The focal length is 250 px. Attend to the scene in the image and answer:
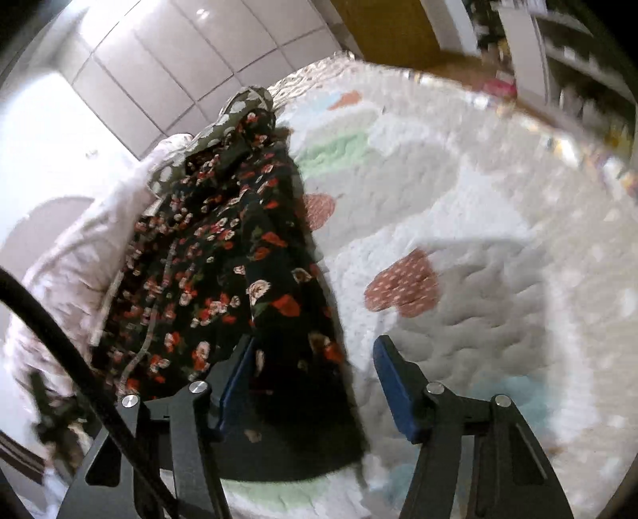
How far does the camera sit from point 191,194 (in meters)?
0.338

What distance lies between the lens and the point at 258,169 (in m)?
0.264

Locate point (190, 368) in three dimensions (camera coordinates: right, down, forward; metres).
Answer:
(-0.105, 0.078, 0.176)

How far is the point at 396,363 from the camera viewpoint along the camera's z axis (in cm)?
8.8

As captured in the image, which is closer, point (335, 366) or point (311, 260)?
point (335, 366)

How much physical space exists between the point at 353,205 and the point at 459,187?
0.288 ft

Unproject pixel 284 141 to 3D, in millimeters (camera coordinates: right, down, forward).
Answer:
(-53, -230, 377)

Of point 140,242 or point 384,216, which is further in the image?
point 140,242

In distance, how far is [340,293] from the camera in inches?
6.20

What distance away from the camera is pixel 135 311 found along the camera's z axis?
11.78 inches

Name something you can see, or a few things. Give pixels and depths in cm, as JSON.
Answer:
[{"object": "dress", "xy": [223, 260], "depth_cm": 22.3}]

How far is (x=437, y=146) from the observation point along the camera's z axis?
7.11 inches

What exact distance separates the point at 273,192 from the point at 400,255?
0.407ft

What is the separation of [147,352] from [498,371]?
29.3 cm

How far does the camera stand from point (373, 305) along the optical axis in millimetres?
141

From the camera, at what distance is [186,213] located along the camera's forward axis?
1.118 ft

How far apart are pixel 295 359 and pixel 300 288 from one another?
1.61 inches

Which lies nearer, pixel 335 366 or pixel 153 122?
pixel 335 366
